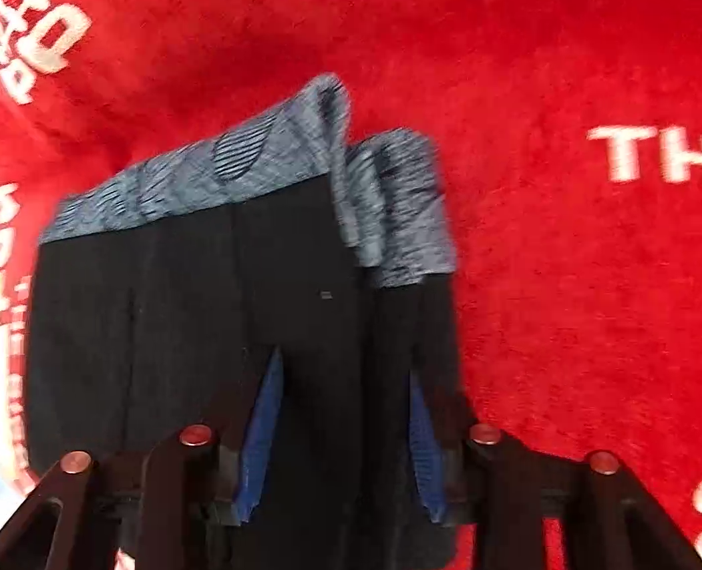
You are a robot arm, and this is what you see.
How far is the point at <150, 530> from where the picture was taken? Around 2.0 inches.
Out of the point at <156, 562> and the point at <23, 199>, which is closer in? The point at <156, 562>, it seems.
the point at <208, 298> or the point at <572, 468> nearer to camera The point at <572, 468> sits closer.
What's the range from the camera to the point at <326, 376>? 5.3 inches from the camera.
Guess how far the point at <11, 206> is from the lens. Somewhere near 17.2 inches.
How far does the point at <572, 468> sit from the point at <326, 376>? My estimate is 3.3 inches.
